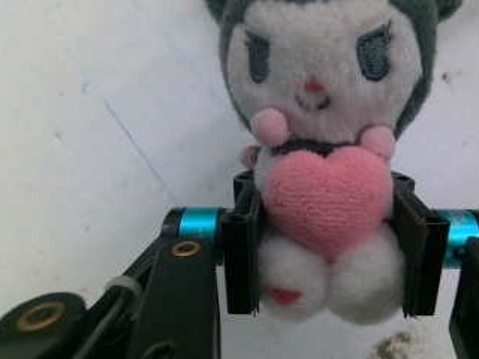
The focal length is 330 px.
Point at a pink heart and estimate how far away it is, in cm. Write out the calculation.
Pixel: (327, 195)
Opposite edges: (278, 162), (379, 224)
Size in the image = √((379 − 278)² + (224 − 162)²) = 119 px
Physical size ≈ 2.3 cm
Distance = focal length × physical size / size in the image = 330 × 2.3 / 119 = 6.4 cm
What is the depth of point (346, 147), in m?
0.066
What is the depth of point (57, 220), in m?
0.171
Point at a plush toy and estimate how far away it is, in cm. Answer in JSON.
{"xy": [327, 60], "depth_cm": 6.0}
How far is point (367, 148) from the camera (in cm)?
6.6
